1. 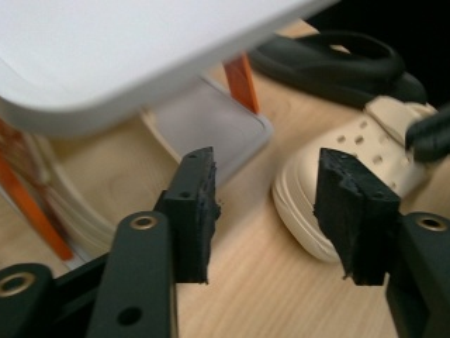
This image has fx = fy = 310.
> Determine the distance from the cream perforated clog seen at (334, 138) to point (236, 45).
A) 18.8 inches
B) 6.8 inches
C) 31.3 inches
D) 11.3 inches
B)
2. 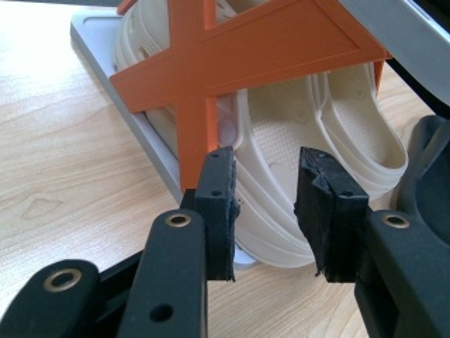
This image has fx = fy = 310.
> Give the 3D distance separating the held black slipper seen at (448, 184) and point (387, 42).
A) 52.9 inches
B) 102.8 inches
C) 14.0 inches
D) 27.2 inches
C)
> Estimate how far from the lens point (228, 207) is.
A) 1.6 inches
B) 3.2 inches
B)
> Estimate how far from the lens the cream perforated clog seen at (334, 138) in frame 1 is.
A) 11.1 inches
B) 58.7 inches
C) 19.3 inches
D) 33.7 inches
A)
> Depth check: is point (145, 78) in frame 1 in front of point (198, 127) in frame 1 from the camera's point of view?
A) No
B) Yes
B)
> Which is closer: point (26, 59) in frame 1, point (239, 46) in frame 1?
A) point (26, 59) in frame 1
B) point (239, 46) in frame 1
A)
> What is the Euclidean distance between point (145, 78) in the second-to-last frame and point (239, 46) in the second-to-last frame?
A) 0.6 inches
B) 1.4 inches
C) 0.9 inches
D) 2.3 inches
D)
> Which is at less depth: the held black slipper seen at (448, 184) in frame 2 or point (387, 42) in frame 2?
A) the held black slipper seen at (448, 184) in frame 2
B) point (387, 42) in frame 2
B)
